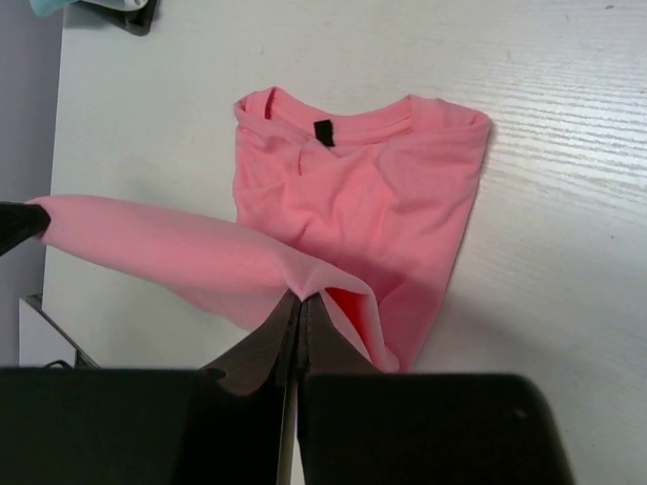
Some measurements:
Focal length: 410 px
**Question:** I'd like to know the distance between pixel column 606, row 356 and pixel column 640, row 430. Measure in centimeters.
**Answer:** 4

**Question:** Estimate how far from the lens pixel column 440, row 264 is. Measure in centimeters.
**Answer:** 28

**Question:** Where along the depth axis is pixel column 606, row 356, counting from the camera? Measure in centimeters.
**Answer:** 23

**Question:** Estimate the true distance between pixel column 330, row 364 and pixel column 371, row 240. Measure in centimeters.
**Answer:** 24

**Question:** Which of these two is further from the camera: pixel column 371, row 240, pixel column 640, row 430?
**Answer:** pixel column 371, row 240

